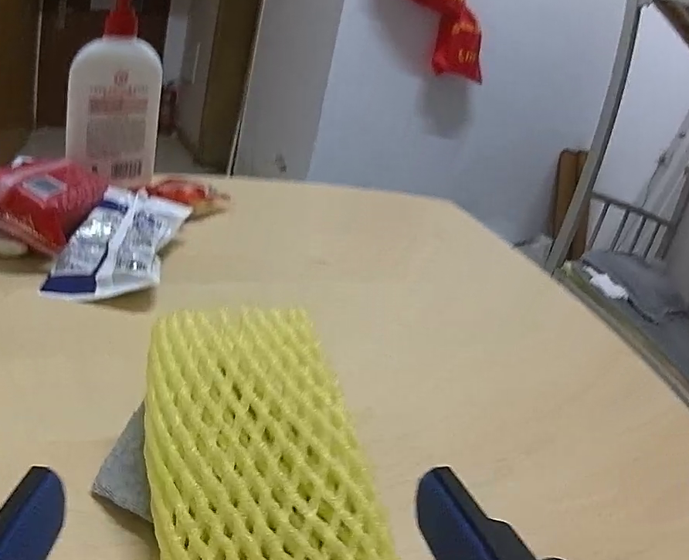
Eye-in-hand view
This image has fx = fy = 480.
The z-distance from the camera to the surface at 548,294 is 0.47 m.
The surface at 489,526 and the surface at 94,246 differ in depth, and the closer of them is the surface at 489,526.
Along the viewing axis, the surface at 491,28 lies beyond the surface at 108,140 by 1.34 m.
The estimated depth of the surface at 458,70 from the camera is 1.63 m.
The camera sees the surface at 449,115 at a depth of 1.82 m.
